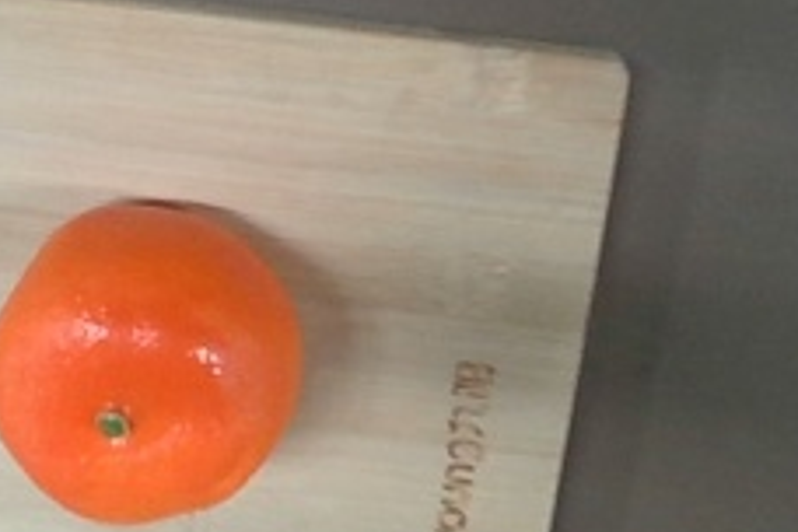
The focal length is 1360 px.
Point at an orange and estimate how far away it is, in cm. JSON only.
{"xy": [145, 348], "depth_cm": 30.1}
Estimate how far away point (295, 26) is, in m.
0.336
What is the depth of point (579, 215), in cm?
34.4
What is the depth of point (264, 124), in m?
0.343
